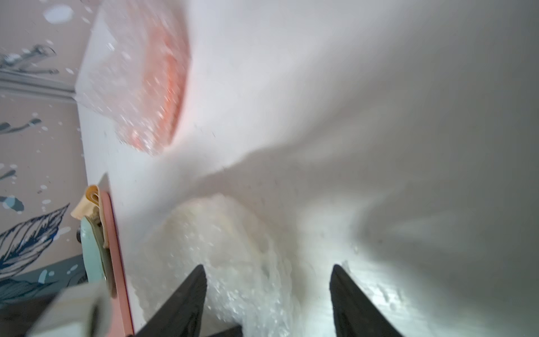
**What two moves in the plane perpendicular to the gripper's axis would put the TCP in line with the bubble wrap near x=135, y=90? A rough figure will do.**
Left by 13 centimetres, up by 7 centimetres

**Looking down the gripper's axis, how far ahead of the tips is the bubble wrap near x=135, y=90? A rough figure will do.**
14 centimetres

